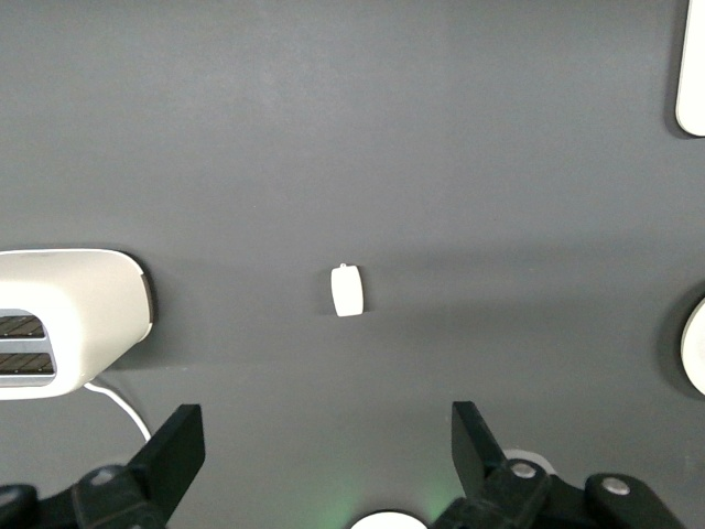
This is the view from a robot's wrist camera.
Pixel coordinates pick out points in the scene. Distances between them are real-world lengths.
* **point-to-point distance point (x=167, y=301)–point (x=599, y=302):** 58 cm
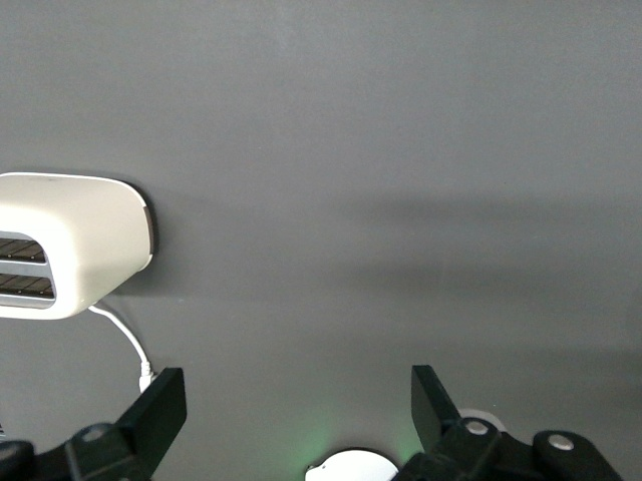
* **point-to-point distance point (x=308, y=372)–point (x=591, y=229):** 43 cm
